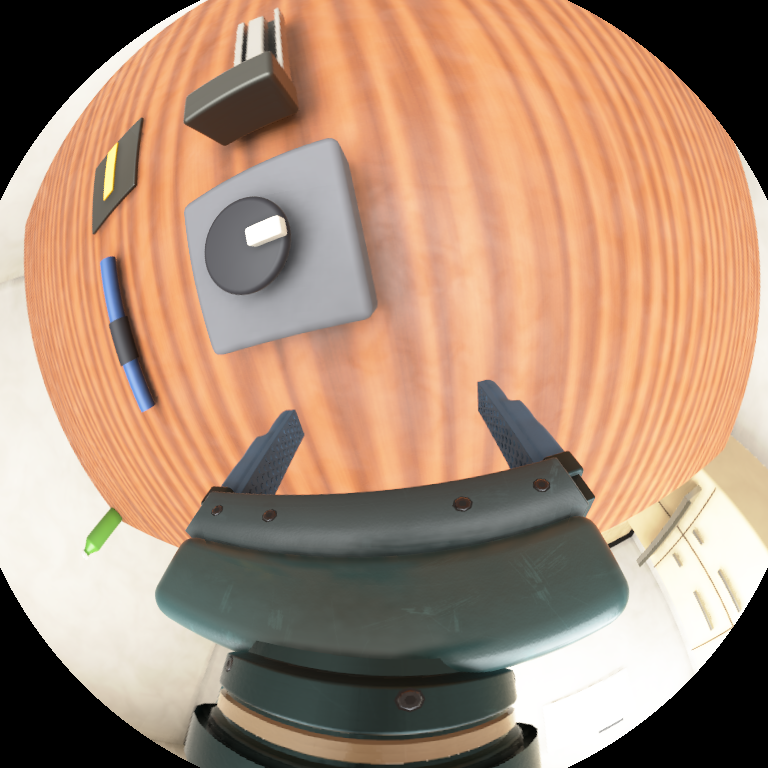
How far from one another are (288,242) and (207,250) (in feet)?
0.200

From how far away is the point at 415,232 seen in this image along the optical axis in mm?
181

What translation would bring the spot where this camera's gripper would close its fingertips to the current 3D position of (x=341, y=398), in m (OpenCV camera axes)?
(-0.042, -0.002, 0.091)

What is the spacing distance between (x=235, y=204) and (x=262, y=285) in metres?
0.060

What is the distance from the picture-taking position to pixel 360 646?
2.6cm

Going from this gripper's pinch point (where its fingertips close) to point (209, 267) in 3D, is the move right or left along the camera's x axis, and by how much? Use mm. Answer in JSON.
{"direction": "left", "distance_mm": 116}

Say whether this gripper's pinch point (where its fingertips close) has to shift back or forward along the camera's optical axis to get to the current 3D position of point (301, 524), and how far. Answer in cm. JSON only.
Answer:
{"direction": "back", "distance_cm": 9.6}

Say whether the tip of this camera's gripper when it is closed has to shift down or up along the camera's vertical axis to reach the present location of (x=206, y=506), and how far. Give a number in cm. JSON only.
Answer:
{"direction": "down", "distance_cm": 2.4}

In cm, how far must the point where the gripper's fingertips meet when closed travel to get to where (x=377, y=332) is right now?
8.8

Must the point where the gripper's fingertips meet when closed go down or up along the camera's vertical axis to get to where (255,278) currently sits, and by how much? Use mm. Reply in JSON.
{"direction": "up", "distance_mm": 80}

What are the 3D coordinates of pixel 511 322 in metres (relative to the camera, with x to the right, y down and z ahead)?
(0.113, -0.055, 0.205)

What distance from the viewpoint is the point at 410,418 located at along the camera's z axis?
24.7 centimetres

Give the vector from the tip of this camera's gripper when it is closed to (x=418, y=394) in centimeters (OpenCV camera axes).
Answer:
(3.1, -0.6, 8.5)

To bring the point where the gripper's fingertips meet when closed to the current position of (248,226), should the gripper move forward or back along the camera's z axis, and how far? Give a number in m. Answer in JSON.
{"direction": "back", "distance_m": 0.032}

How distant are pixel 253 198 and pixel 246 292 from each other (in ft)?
0.201

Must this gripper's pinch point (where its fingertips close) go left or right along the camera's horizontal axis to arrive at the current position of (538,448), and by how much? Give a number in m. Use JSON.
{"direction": "right", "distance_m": 0.055}

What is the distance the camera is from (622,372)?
8.34 inches

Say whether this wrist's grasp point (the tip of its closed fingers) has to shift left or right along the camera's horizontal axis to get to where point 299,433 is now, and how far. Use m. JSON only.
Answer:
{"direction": "left", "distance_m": 0.054}

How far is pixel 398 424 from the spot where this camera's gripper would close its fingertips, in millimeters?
103

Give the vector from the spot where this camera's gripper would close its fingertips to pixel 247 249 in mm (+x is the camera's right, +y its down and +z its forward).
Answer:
(-84, -98, -26)
